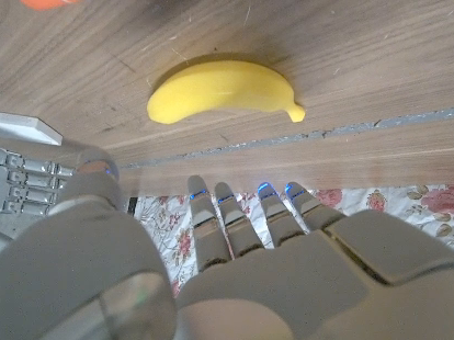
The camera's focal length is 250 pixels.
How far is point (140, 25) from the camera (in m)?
0.183
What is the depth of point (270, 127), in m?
0.311
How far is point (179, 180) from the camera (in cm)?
60.8
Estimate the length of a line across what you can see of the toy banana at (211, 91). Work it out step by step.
Physical size: about 12.4 cm
Opposite edges: (153, 92), (293, 91)
Size in the image = sqrt((293 - 153)^2 + (92 - 91)^2) = 140 px
